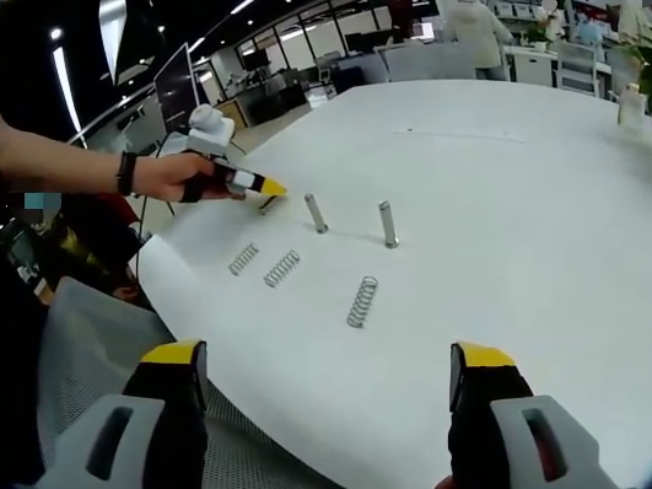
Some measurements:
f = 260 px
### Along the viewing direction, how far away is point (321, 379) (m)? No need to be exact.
0.21 meters

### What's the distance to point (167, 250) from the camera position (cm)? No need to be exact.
48 centimeters

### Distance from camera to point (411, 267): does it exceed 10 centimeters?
Yes

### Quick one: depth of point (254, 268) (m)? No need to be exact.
0.35 meters

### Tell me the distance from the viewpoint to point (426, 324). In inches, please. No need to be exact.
9 inches

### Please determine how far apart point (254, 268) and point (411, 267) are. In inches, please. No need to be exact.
8 inches

